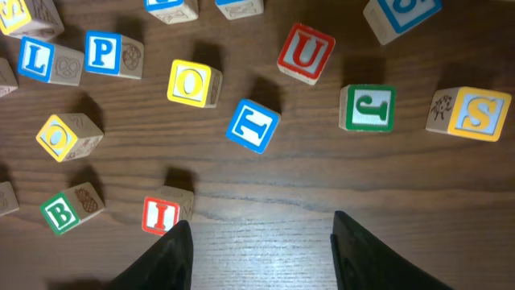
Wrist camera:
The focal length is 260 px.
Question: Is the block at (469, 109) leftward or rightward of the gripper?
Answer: Right, I think.

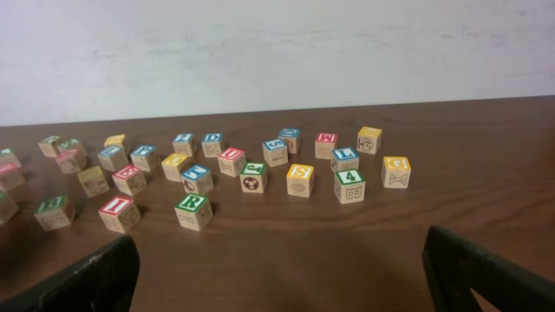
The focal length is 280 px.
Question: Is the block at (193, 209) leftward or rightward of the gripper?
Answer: Left, I think.

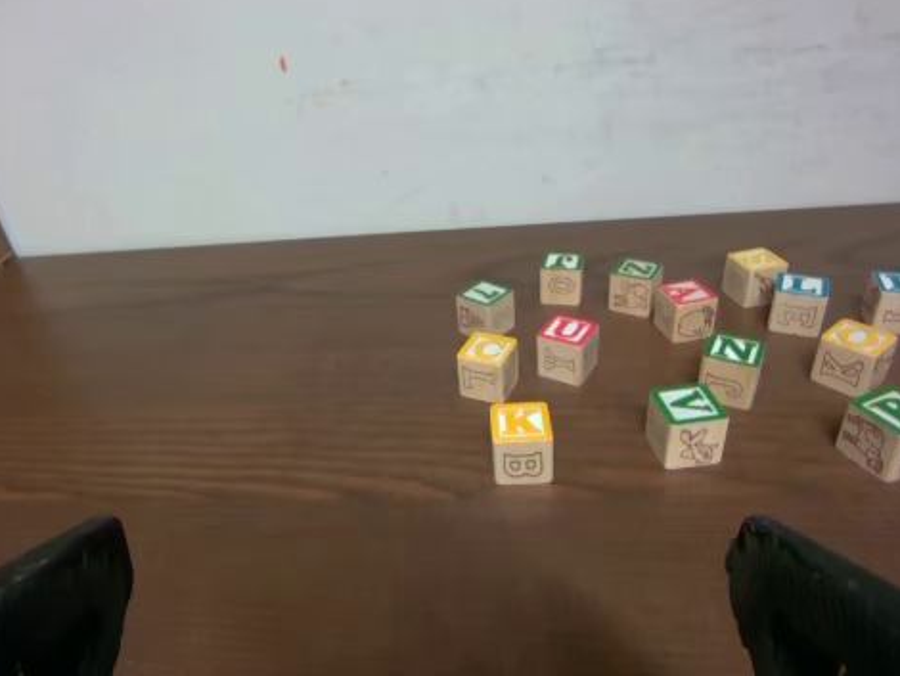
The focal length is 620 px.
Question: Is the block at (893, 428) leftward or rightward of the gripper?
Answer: Right, I think.

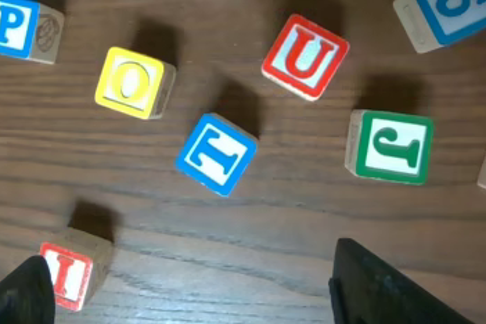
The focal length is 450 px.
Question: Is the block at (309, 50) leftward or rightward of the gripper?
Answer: Right, I think.

